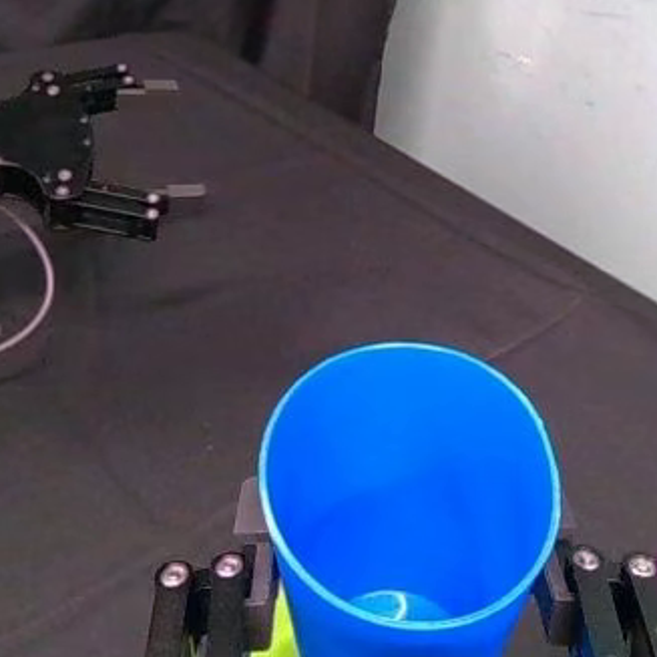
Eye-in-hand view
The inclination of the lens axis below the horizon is 40°.
